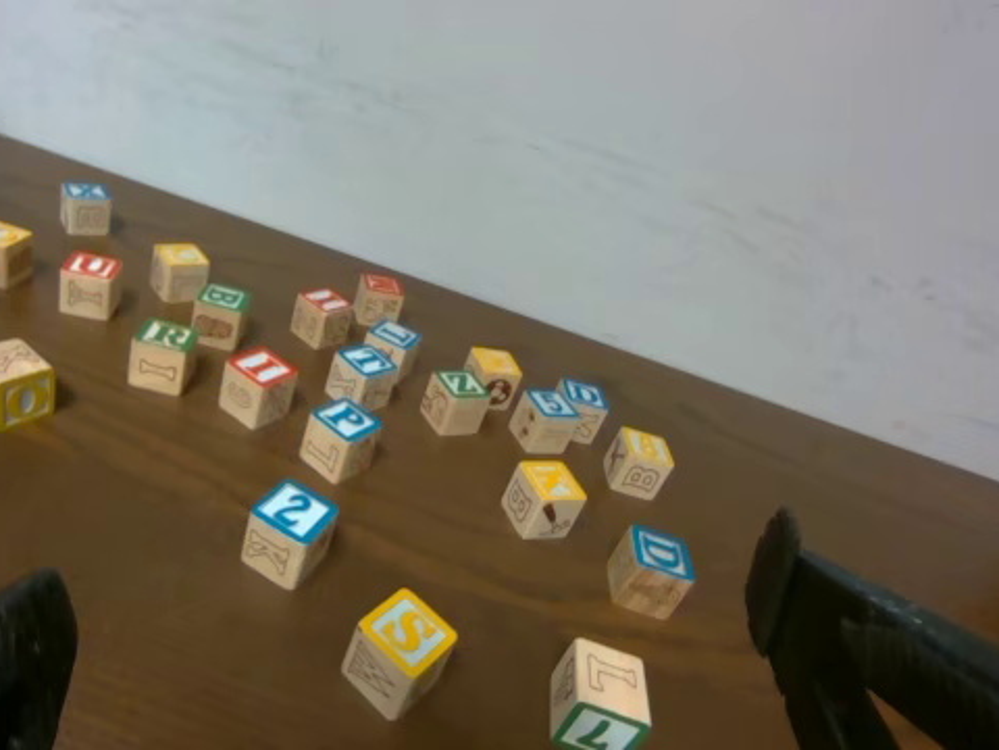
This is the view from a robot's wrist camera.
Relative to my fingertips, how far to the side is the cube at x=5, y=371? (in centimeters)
left 18.8cm

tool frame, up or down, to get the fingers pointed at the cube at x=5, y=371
down

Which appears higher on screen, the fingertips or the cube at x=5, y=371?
the cube at x=5, y=371

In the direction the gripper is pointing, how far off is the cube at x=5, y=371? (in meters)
0.215m

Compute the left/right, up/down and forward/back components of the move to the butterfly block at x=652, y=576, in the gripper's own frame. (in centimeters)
right 12.4cm, down 15.8cm and forward 19.0cm

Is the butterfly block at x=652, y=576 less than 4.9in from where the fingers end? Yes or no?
no

